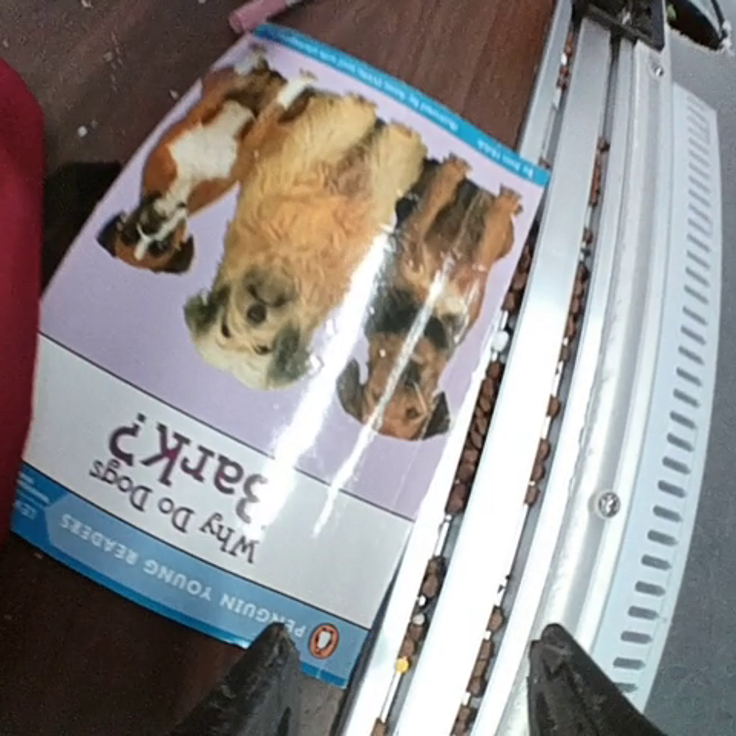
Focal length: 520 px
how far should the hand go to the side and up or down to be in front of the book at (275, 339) Move 46 millimetres to the left and 31 millimetres up.
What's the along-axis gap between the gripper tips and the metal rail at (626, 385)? Around 129 millimetres forward.
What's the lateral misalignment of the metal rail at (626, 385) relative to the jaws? Roughly 92 millimetres to the right.
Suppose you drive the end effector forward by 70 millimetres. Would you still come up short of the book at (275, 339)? yes
